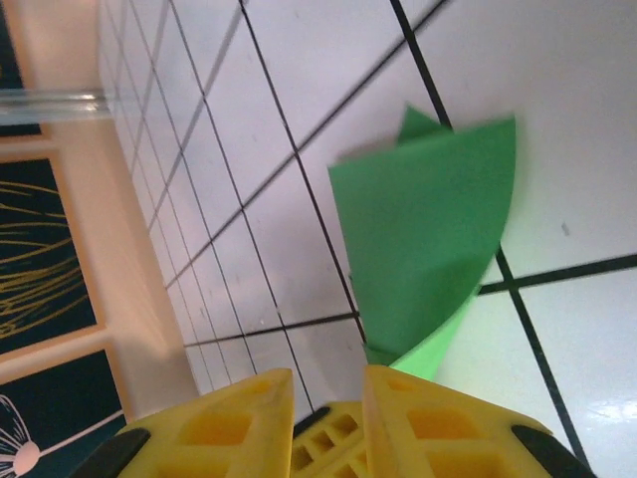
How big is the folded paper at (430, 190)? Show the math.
Actual size ≈ 8.4 cm
Opposite edges: (414, 109), (455, 313)
Size in pixels = √((455 - 414)² + (313 - 109)²) = 208 px
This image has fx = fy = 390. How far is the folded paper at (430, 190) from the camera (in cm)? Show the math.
Depth = focal length · actual size / size in pixels = 390 · 8.4 / 208 = 15.8 cm
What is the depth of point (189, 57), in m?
0.330
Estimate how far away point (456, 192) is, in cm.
14.8
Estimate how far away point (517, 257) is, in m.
0.135
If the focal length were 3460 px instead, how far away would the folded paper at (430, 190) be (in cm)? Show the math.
Depth = focal length · actual size / size in pixels = 3460 · 8.4 / 208 = 139.7 cm
